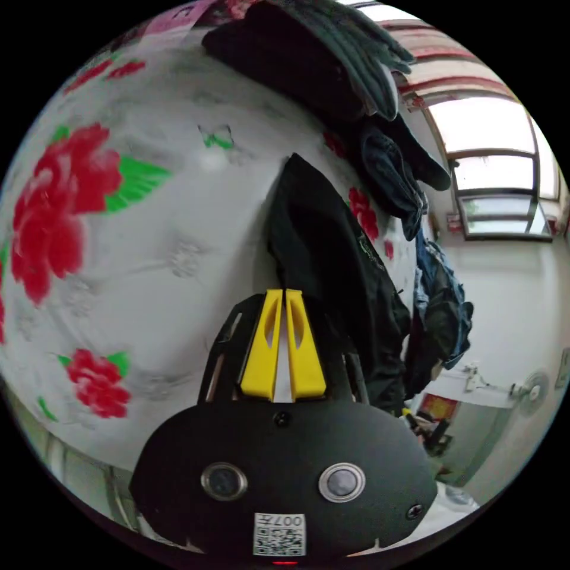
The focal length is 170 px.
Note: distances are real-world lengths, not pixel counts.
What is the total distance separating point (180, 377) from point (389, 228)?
596 millimetres

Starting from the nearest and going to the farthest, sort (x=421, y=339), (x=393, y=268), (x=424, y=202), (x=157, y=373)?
(x=157, y=373) < (x=424, y=202) < (x=393, y=268) < (x=421, y=339)

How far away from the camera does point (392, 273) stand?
0.455 meters

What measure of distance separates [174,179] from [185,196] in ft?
0.079

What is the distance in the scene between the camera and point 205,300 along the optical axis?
15.4 cm

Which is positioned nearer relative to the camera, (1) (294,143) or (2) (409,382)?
(1) (294,143)

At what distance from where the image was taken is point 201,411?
4.6cm

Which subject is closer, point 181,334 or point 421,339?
point 181,334

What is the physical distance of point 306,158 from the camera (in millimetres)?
230

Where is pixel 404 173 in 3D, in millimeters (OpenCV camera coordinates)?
(265, -261, 264)

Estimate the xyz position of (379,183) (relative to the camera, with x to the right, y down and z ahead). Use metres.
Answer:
(0.212, -0.243, 0.302)

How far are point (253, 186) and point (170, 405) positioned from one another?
0.874 ft

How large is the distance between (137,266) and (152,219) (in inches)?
1.78

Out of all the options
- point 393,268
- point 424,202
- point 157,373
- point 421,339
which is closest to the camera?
point 157,373

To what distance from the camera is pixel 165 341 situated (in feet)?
0.426

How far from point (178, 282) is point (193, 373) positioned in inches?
3.73

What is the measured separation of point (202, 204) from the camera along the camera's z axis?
0.145 meters

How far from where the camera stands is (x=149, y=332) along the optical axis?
0.396 ft

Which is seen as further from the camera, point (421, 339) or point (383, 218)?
point (421, 339)

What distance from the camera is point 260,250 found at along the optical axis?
189mm

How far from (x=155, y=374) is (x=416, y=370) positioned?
0.909 m

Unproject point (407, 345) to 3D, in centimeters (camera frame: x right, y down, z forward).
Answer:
(55.2, 25.5, 62.6)

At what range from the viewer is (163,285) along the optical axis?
0.422 ft
